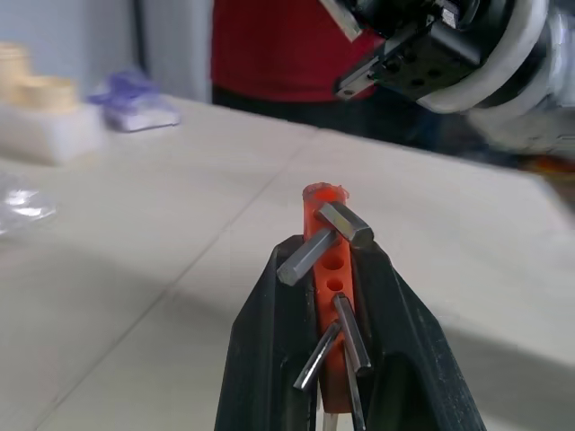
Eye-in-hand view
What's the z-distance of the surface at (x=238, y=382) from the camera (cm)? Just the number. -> 5.6
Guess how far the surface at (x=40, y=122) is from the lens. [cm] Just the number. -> 37.3
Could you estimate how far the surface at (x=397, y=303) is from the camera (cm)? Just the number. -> 6.5
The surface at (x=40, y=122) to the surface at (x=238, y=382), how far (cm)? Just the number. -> 42.8
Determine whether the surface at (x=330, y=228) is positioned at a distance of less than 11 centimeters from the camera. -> Yes.
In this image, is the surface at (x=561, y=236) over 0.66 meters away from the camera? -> No.
